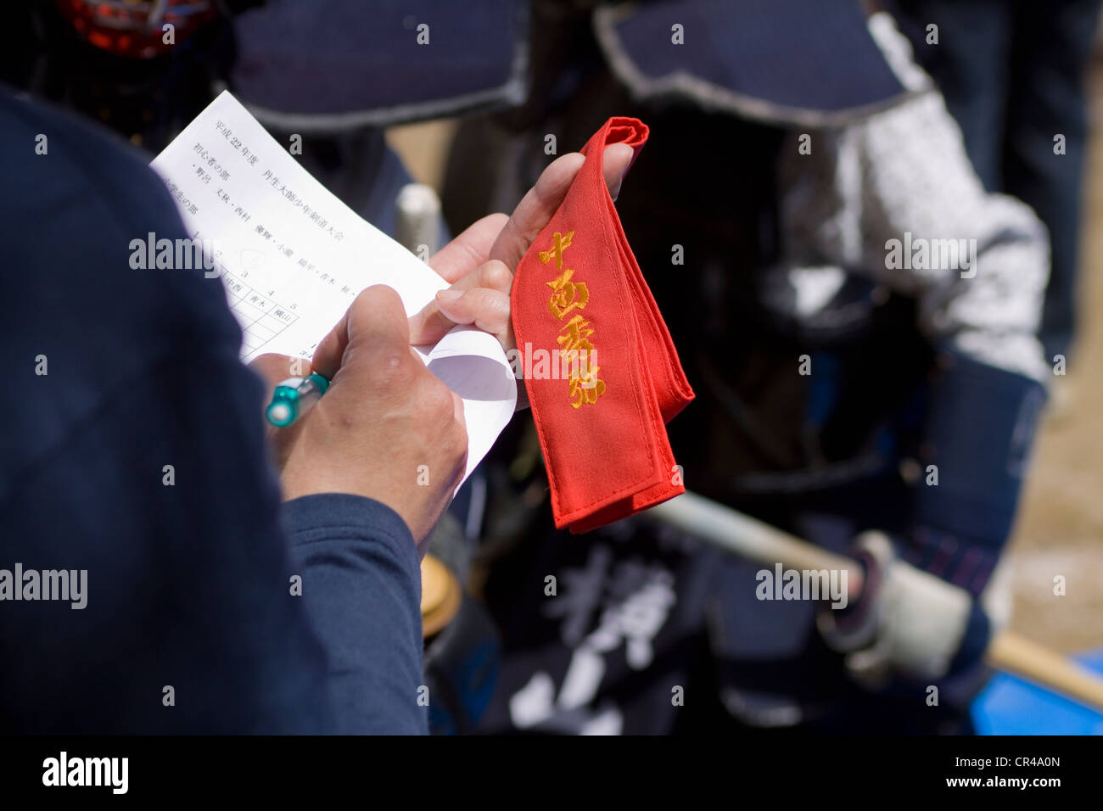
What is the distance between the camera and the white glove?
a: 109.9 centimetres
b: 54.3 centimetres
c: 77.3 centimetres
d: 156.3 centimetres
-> a
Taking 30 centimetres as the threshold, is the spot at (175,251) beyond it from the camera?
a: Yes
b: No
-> a
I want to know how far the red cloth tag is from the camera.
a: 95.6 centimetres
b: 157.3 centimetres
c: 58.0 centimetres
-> c
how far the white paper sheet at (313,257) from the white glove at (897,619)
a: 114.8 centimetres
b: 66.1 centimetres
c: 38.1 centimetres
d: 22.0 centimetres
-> b
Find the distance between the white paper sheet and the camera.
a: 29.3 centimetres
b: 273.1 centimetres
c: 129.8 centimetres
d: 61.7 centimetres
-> d
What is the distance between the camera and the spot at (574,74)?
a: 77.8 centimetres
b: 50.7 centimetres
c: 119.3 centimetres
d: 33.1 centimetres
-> c
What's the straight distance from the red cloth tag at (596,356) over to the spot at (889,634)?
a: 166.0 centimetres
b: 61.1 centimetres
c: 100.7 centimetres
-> b
